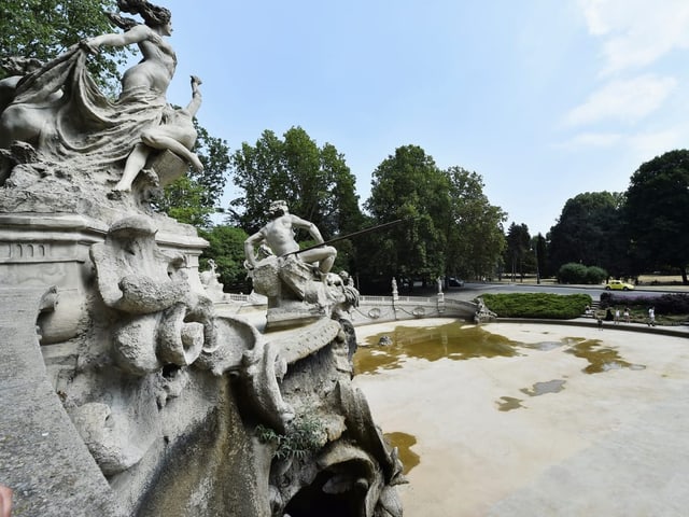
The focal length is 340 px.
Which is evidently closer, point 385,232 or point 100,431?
point 100,431

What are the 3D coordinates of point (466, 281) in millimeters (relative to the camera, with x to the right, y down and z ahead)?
(18976, 3595, 52844)

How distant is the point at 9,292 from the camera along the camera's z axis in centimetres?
195

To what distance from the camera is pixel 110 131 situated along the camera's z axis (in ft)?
12.2

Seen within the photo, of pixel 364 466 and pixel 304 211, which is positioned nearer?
pixel 364 466

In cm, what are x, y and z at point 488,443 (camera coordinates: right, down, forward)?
(236, 303, 559)

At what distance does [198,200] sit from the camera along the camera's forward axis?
20562 millimetres

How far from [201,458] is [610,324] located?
1833 centimetres

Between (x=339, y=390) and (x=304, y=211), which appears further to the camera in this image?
(x=304, y=211)

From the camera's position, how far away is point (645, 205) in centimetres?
3325

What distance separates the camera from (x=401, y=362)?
11156mm

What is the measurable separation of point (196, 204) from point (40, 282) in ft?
64.2

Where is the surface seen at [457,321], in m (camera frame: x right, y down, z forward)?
(6.69, 3.75, 20.23)

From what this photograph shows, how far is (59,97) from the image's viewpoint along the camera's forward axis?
11.5 feet

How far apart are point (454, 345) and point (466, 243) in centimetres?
2070

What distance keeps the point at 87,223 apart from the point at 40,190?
55 cm

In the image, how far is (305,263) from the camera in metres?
5.76

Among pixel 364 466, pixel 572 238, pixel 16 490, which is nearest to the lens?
pixel 16 490

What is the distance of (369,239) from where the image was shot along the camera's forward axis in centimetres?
2961

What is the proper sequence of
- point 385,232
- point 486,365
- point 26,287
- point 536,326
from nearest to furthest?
point 26,287
point 486,365
point 536,326
point 385,232

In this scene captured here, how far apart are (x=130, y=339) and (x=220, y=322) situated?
96 centimetres

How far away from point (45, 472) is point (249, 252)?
5.26 metres

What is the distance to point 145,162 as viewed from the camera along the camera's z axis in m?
3.84
